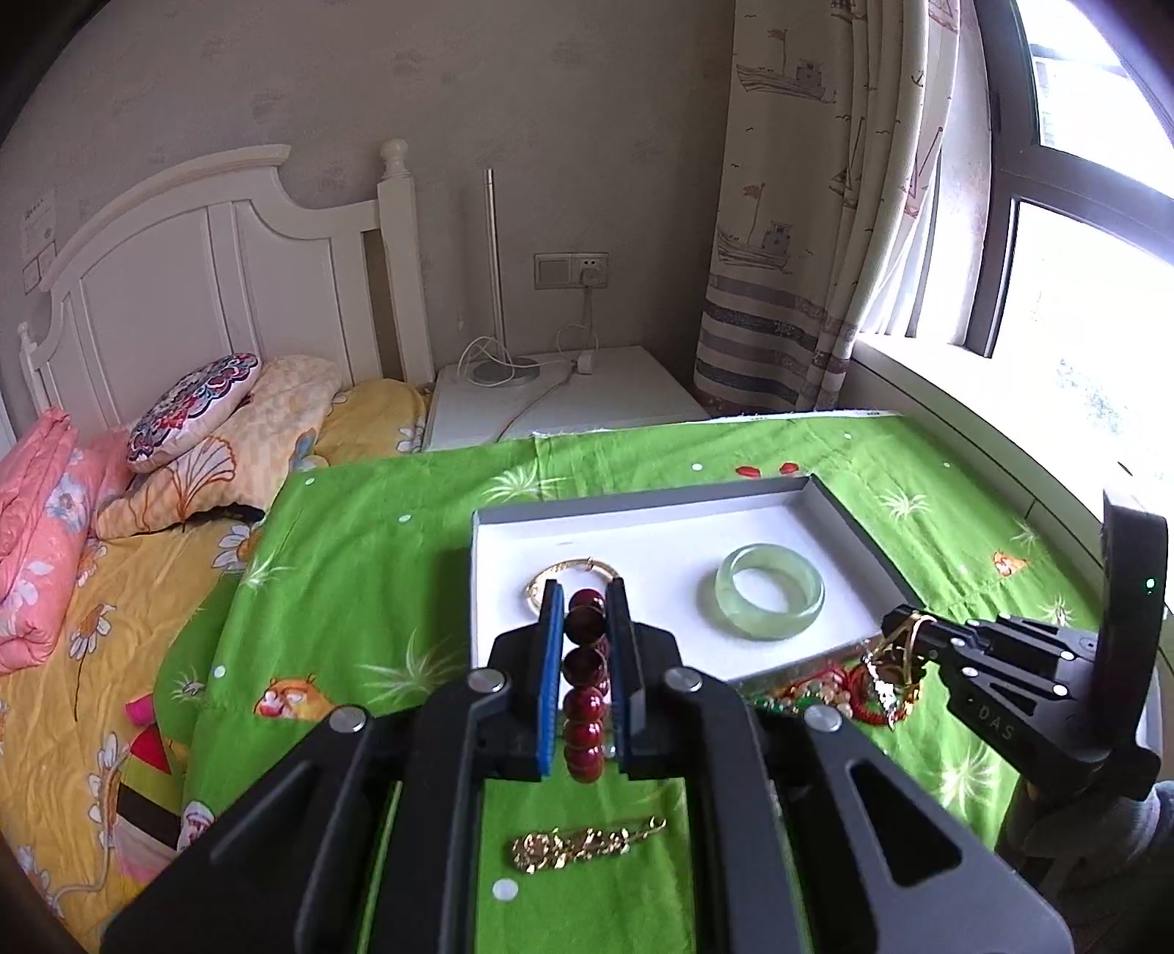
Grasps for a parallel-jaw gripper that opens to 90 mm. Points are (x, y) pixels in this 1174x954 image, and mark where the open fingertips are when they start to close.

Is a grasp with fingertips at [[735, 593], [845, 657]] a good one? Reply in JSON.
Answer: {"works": false, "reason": "finger_hits_object"}

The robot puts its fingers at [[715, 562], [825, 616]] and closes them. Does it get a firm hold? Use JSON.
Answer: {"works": true}

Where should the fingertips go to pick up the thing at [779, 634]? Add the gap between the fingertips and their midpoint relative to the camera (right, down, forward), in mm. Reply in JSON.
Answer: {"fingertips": [[710, 569], [823, 621]], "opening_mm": 90, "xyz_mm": [126, 78, 288]}

